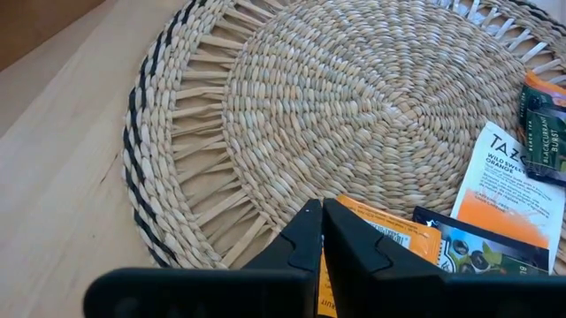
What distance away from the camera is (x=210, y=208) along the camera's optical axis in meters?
0.173

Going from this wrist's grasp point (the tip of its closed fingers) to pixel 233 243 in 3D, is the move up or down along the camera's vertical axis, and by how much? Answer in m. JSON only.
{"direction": "down", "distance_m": 0.028}

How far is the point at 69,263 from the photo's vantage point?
0.157 m

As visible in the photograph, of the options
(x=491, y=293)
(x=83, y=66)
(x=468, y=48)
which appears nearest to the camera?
(x=491, y=293)

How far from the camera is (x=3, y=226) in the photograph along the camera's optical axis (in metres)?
0.162

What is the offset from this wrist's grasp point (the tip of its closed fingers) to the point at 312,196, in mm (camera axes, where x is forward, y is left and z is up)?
(70, -7, -3)

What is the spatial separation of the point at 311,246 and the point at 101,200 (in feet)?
0.514

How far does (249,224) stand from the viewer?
0.172m

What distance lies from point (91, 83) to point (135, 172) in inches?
3.22

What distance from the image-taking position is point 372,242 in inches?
2.71

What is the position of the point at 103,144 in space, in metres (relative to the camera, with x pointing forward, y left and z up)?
(0.185, 0.119, 0.011)

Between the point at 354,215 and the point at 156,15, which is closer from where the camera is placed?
the point at 354,215

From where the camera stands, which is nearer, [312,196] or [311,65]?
[312,196]

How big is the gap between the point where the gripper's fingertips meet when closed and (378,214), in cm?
7.4

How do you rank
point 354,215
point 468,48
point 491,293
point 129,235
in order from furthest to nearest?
point 468,48
point 129,235
point 354,215
point 491,293

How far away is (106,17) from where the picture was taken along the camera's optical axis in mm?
229

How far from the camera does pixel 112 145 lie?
185mm

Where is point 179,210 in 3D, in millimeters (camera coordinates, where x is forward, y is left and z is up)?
(171, 63, -29)

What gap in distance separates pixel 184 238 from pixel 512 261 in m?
0.188

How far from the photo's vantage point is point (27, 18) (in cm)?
18.9

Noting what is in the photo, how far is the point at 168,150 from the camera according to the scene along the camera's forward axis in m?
0.186

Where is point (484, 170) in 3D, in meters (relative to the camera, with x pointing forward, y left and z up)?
(0.191, -0.133, -0.006)

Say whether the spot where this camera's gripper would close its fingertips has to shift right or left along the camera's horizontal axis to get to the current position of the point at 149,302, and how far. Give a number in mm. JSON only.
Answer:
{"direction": "left", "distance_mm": 27}

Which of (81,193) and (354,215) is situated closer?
(354,215)

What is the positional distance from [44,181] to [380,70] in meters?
0.244

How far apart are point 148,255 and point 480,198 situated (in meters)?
0.205

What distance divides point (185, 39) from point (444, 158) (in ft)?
0.693
